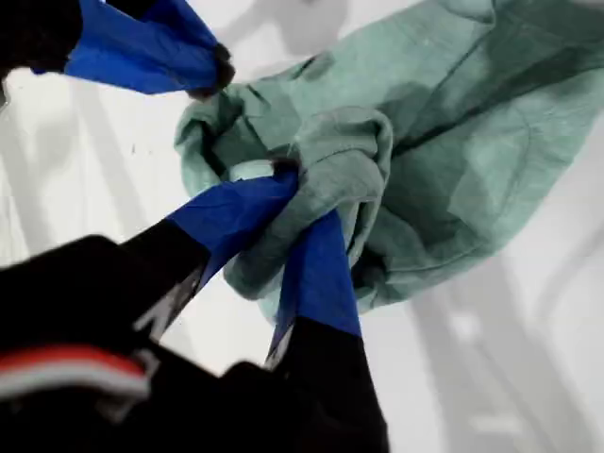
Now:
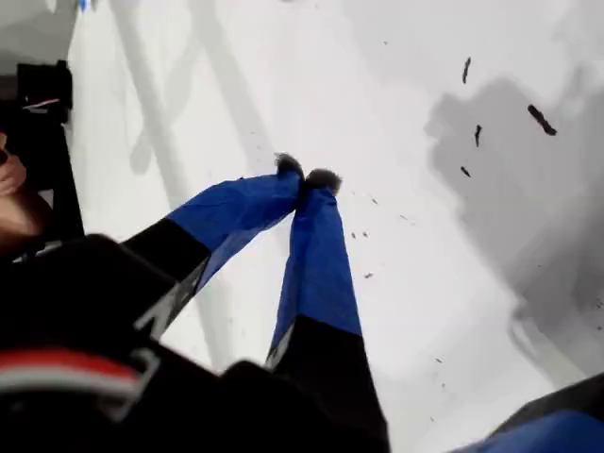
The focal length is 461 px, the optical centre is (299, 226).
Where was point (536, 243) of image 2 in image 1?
out of view
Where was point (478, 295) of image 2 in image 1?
out of view
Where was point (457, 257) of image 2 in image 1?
out of view
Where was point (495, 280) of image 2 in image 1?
out of view
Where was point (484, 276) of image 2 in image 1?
out of view
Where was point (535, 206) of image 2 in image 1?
out of view
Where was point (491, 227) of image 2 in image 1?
out of view
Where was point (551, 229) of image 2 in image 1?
out of view
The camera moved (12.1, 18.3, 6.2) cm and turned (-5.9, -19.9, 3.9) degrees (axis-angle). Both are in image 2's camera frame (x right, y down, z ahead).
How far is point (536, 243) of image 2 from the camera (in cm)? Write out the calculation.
Match in image 1: out of view, so can't triangulate
Estimated depth ≈ 18.5 cm
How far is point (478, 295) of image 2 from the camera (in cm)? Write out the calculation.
Match in image 1: out of view, so can't triangulate
Estimated depth ≈ 20.7 cm
